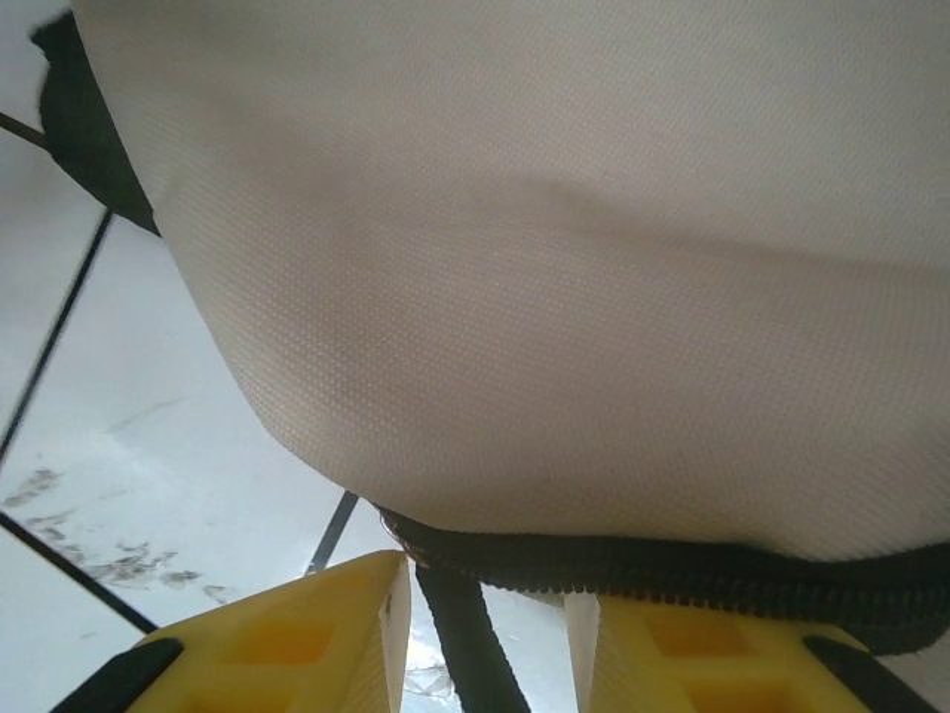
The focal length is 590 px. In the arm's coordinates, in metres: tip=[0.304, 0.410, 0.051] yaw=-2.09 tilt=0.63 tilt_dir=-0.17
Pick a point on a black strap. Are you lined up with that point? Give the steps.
Black strap: pixel (460, 637)
Where the gripper would land, going straight down: (487, 579)
Error right in the image ≈ -0.002 m
Error up in the image ≈ -0.006 m
Image right, in the arm's axes = (cos(yaw), sin(yaw)) = (cos(-2.09), sin(-2.09)) = (-0.496, -0.868)
Image up, in the arm's axes = (-sin(yaw), cos(yaw)) = (0.868, -0.496)
Move = error right × image right + error up × image up = -0.002 × (-0.496, -0.868) + (-0.006) × (0.868, -0.496) = (-0.004, 0.005) m
Goal = tip + move = (0.304, 0.410) + (-0.004, 0.005) = (0.300, 0.415) m
Length of the move = √((-0.004)² + 0.005²) = 0.006 m
Lined up (within 0.02 m)? 0.006 < 0.02, so yes
